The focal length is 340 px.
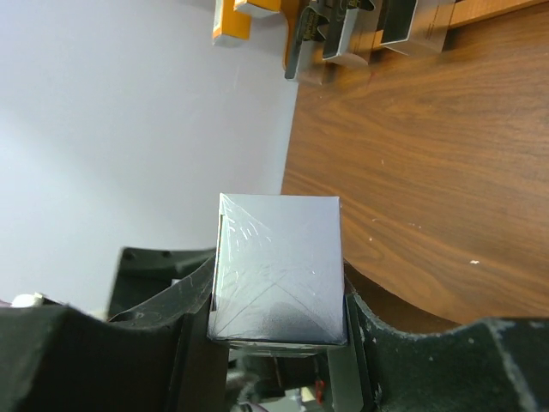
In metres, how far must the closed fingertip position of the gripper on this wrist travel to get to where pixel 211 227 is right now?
0.585

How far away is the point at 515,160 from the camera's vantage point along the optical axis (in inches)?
11.31

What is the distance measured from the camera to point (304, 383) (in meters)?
0.519

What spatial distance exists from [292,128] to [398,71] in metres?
0.294

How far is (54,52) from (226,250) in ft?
2.016

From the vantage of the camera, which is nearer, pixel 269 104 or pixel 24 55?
pixel 24 55

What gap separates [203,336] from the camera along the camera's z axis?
0.083 m

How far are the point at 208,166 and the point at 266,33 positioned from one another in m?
0.283

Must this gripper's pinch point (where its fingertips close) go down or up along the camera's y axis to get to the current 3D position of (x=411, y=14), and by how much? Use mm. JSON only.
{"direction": "up", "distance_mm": 199}

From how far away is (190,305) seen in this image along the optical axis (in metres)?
0.082

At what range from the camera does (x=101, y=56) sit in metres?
0.557

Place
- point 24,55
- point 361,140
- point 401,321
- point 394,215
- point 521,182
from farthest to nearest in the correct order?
point 24,55 > point 361,140 > point 394,215 > point 521,182 > point 401,321

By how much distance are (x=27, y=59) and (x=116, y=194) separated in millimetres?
246

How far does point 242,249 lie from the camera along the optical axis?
0.095m

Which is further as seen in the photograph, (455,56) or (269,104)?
(269,104)

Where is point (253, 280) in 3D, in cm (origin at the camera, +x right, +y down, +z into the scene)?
(-0.8, 1.9, 9.2)

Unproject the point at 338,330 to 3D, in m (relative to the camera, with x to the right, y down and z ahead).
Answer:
(0.015, 0.031, 0.089)

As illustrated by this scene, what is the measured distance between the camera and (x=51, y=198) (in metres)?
0.582

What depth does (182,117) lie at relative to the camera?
635mm

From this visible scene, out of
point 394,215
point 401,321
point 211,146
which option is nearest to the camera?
point 401,321

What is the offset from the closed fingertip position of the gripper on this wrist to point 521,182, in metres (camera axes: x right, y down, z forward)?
(0.204, -0.042, 0.133)

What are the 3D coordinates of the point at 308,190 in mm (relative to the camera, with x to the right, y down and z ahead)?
(49, -37, 616)

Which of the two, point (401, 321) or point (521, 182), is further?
point (521, 182)

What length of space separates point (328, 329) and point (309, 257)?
20 millimetres

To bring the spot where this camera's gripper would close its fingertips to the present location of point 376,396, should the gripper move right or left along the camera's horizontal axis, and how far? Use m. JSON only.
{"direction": "right", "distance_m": 0.020}

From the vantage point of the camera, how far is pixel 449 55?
0.352 m
